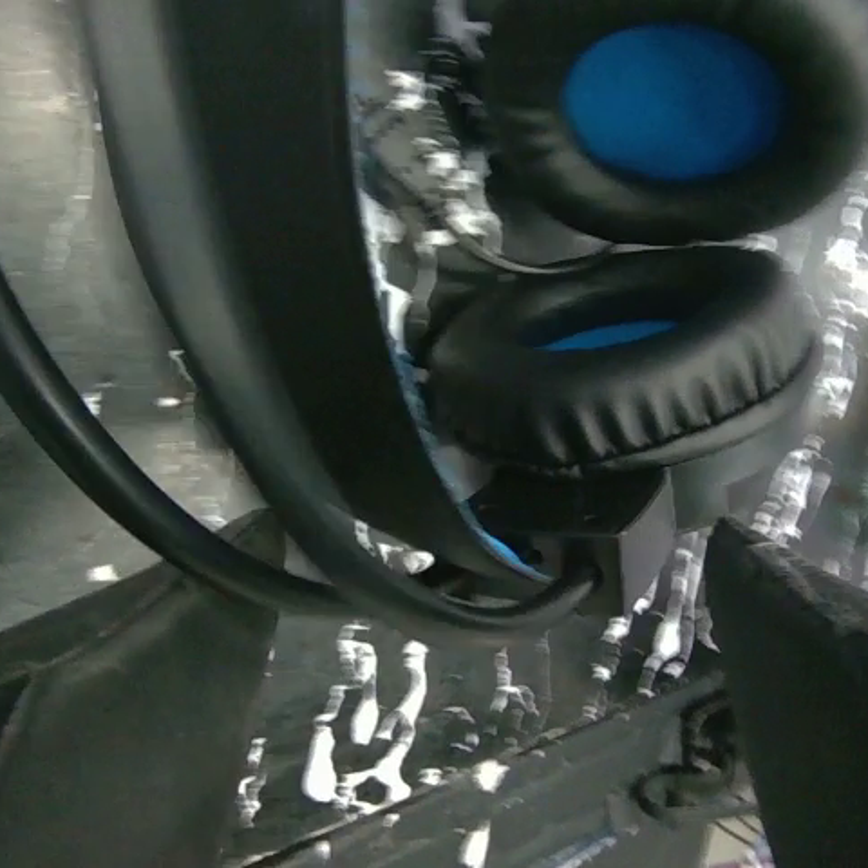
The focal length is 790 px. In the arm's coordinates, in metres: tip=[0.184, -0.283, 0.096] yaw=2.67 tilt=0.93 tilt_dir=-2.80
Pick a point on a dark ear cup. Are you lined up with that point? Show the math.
Dark ear cup: pixel (559, 411)
Where the gripper would land if it went straight down: (286, 450)
Gap right in the image ≈ 0.021 m
Gap up in the image ≈ 0.020 m
Image right, in the arm's axes = (cos(yaw), sin(yaw)) = (cos(2.67), sin(2.67)) = (-0.891, 0.454)
Image up, in the arm's axes = (-sin(yaw), cos(yaw)) = (-0.454, -0.891)
Move = gap right × image right + gap up × image up = 0.021 × (-0.891, 0.454) + 0.020 × (-0.454, -0.891) = (-0.028, -0.008) m
New position = tip + move = (0.184, -0.283) + (-0.028, -0.008) = (0.156, -0.291) m
Distance to move = √((-0.028)² + (-0.008)²) = 0.029 m
Lined up (within 0.02 m)? 0.029 ≥ 0.02, so no
